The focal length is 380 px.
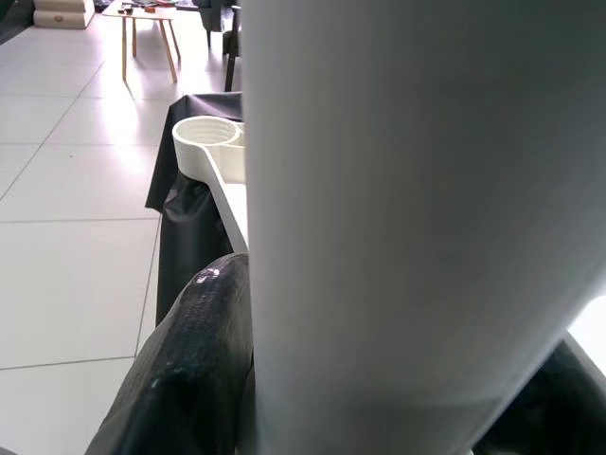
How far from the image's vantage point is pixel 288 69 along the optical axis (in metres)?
0.051

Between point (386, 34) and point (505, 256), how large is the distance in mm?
34

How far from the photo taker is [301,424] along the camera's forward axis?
2.40 inches

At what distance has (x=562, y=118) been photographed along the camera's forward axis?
0.151ft

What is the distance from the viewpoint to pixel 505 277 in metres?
0.056

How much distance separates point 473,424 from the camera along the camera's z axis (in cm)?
6.3

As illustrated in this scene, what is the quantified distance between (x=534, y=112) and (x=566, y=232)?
1.8 centimetres

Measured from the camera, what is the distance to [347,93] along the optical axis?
4.8cm

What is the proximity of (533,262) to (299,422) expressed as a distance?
4.3 centimetres

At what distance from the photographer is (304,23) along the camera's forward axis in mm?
47

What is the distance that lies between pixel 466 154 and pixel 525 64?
0.038 ft

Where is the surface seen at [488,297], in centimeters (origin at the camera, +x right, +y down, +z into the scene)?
(2.8, 1.1, 5.7)

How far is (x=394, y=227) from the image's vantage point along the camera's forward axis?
5.4 cm

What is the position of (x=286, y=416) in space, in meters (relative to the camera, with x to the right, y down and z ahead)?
(-0.003, 0.032, 0.062)

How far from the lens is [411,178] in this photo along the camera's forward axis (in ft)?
0.166

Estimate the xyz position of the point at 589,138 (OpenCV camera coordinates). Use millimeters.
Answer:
(35, -10, 47)
